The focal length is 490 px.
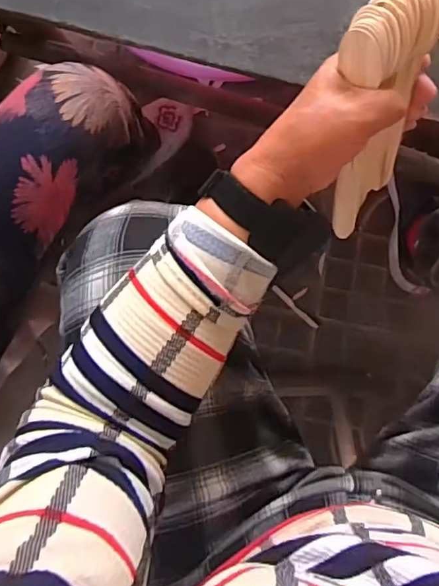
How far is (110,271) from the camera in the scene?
363 mm

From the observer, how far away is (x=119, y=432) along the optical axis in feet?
1.047

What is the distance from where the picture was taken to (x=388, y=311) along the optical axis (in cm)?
84.5

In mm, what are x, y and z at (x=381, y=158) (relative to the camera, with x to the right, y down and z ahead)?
(121, -101, 348)

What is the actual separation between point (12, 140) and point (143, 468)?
263 mm

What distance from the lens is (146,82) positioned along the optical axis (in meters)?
0.677

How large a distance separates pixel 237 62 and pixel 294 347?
0.562 metres

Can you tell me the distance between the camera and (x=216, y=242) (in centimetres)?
30.5

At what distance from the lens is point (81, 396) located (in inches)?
12.57

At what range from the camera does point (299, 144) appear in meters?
0.279

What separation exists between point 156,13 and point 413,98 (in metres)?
0.241

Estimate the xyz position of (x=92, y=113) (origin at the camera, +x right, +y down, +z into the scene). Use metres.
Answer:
(-0.109, -0.154, 0.401)

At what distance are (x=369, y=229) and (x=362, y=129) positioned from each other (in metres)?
0.585

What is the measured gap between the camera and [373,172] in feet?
1.161

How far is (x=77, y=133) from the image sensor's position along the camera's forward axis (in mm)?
401

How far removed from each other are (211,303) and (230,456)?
0.171 m

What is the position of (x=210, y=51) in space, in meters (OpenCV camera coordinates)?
(-0.008, -0.215, 0.402)
